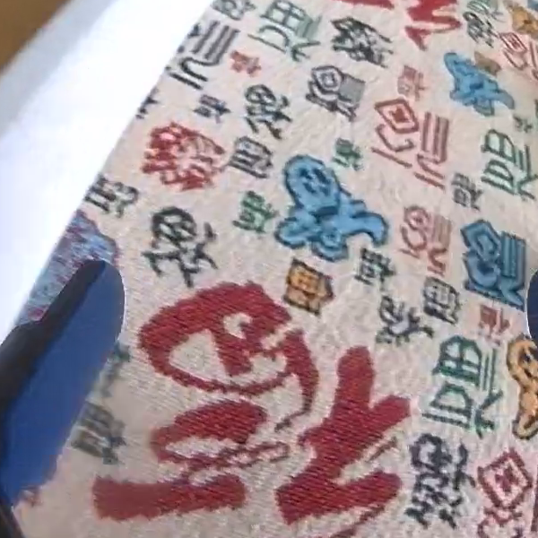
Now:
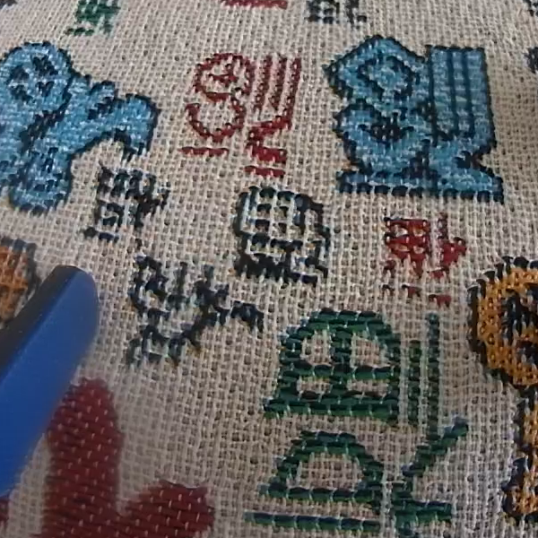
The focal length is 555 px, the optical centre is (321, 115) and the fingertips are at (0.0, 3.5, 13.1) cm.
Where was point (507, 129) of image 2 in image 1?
[529, 280]
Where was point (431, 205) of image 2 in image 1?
[498, 304]
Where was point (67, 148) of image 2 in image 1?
[342, 231]
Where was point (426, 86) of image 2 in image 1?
[500, 252]
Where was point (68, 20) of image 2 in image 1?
[331, 151]
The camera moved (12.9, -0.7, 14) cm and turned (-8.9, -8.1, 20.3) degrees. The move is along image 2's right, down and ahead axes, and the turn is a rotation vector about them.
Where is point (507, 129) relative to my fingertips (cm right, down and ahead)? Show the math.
Same point in image 1: (529, 280)
Lens distortion: too large to triangulate
Depth ≈ 13.8 cm
Right of the camera ≈ 4.8 cm
Down from the camera ≈ 0.4 cm
Offset = (right, down, depth) - fingertips = (4.8, 0.4, 13.8) - (0.0, 3.5, 13.1) = (4.8, -3.1, 0.7) cm
Between the fingers? no
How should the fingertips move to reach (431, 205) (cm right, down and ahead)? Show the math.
Same point in image 1: (498, 304)
Lens distortion: too large to triangulate
Depth ≈ 12.6 cm
Right of the camera = (x - centre x) · depth / focal length = (431 - 321) · 12.6 / 555 = 2.5 cm
Down from the camera = (y - centre y) · depth / focal length = (205 - 115) · 12.6 / 555 = 2.0 cm
Offset = (right, down, depth) - fingertips = (2.5, 2.0, 12.6) - (0.0, 3.5, 13.1) = (2.5, -1.5, -0.5) cm
Between the fingers? maybe
